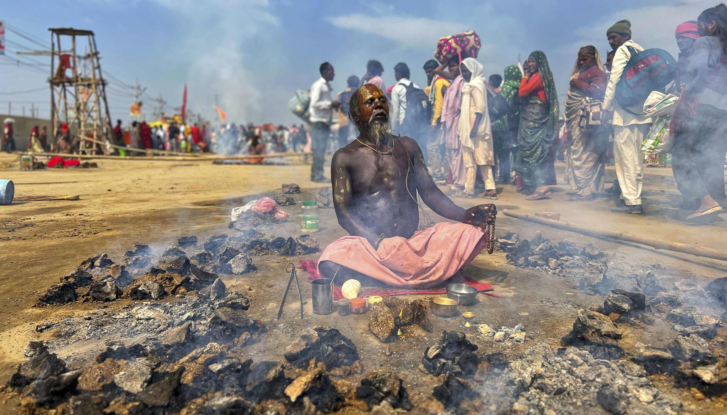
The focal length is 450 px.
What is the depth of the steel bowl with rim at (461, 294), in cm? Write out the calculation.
Opposite edges: (446, 294), (477, 294)
True size ≈ 24.9 cm
Apparent size = 477 - 446 = 31 px
Depth = focal length × true size / apparent size = 450 × 24.9 / 31 = 361.5 cm
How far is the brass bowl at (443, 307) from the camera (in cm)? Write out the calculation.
Opposite edges: (429, 306), (457, 306)
True size ≈ 21.2 cm
Apparent size = 457 - 429 = 28 px
Depth = focal length × true size / apparent size = 450 × 21.2 / 28 = 340.7 cm
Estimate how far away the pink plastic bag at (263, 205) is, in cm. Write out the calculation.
Opposite edges: (253, 211), (273, 200)
True size ≈ 35.5 cm
Apparent size = √((273 - 253)² + (211 - 200)²) = 23 px
Depth = focal length × true size / apparent size = 450 × 35.5 / 23 = 694.6 cm
